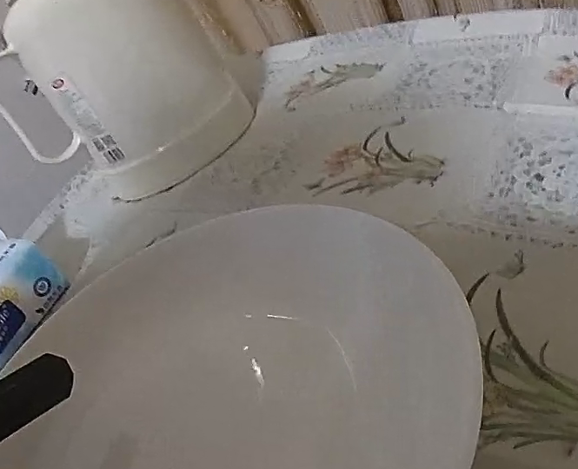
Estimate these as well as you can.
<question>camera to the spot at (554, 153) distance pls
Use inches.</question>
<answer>around 9.2 inches</answer>
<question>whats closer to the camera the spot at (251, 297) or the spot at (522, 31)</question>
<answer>the spot at (251, 297)</answer>
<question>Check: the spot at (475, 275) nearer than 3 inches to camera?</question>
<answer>no</answer>
